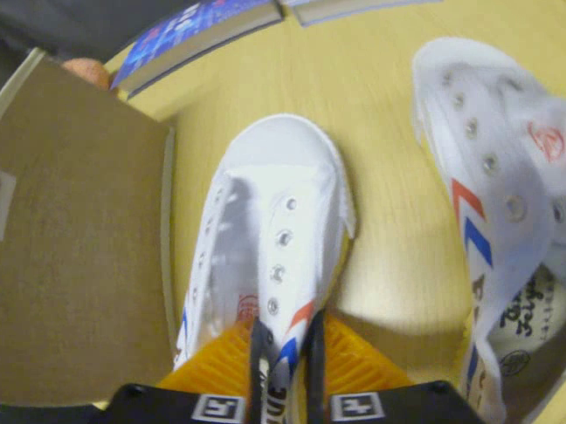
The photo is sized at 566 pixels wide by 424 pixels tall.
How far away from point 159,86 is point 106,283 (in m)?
0.294

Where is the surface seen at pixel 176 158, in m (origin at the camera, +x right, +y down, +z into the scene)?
(-0.102, -0.059, 0.259)

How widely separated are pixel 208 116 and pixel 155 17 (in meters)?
0.616

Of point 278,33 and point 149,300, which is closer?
point 149,300

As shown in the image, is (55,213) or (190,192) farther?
(190,192)

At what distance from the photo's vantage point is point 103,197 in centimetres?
18.2

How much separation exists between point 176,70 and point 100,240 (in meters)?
0.279

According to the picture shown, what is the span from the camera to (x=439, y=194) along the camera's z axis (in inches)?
5.99

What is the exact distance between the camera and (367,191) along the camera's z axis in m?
0.173

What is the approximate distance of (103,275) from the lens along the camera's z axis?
0.167 m

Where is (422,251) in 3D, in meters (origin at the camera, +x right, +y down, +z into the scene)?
(0.080, 0.026, 0.149)

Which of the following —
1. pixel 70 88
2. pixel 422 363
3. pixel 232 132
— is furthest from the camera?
pixel 232 132

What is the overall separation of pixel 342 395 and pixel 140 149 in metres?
0.249

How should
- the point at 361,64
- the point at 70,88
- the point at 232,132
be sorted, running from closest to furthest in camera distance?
the point at 70,88
the point at 361,64
the point at 232,132

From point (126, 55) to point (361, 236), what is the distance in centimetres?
65.6

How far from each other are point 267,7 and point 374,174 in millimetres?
259

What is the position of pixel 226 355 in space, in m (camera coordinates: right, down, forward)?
(-0.024, 0.068, 0.103)

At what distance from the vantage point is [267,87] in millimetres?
235

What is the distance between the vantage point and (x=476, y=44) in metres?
0.115

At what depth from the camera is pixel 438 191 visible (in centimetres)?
15.3

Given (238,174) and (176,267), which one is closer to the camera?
(238,174)

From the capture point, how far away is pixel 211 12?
28.2 centimetres

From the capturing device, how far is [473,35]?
16.2 centimetres
